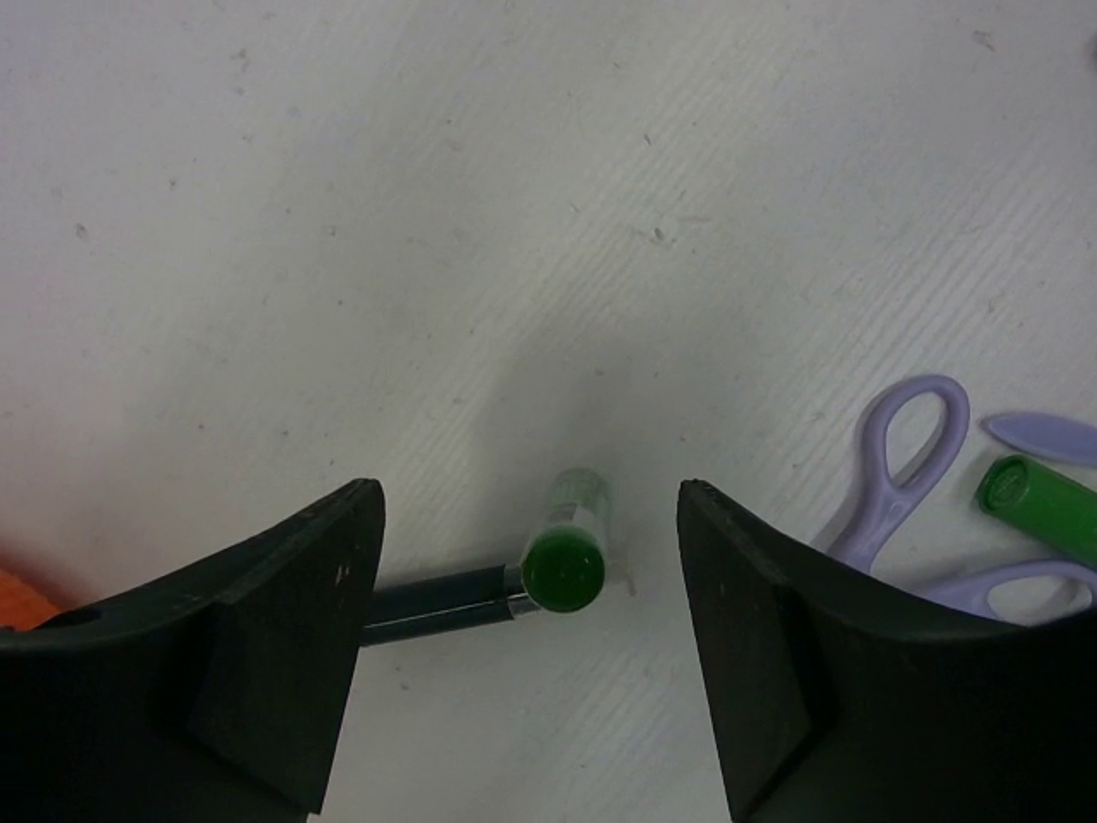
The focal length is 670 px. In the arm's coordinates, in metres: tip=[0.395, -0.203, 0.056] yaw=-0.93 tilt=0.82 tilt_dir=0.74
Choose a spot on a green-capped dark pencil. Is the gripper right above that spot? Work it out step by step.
Green-capped dark pencil: at (563, 570)
Going straight down, the gripper lands at: (553, 461)
Offset right in the picture ≈ 0.008 m
Offset up in the picture ≈ -0.015 m
Picture right, in the arm's axes = (cos(yaw), sin(yaw)) = (cos(-0.93), sin(-0.93)) = (0.598, -0.802)
Picture up, in the arm's axes = (-sin(yaw), cos(yaw)) = (0.802, 0.598)
Move = offset right × picture right + offset up × picture up = 0.008 × (0.598, -0.802) + (-0.015) × (0.802, 0.598) = (-0.007, -0.015) m
New position = tip + move = (0.395, -0.203) + (-0.007, -0.015) = (0.388, -0.218) m
Length of the move = √((-0.007)² + (-0.015)²) = 0.017 m
Lined up (within 0.02 m)? 0.017 < 0.02, so yes
